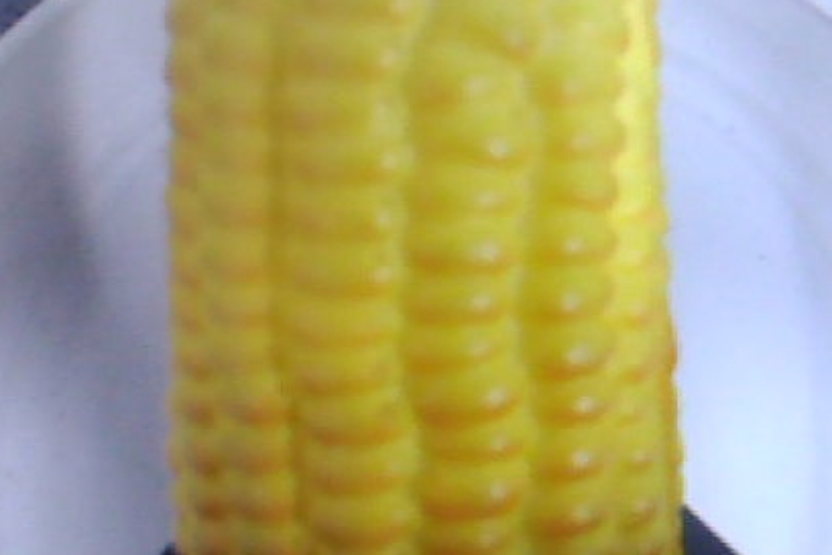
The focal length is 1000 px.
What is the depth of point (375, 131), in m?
0.073
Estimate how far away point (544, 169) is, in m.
0.076
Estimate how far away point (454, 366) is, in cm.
7.5
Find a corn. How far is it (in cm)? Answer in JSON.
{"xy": [428, 444], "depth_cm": 7.7}
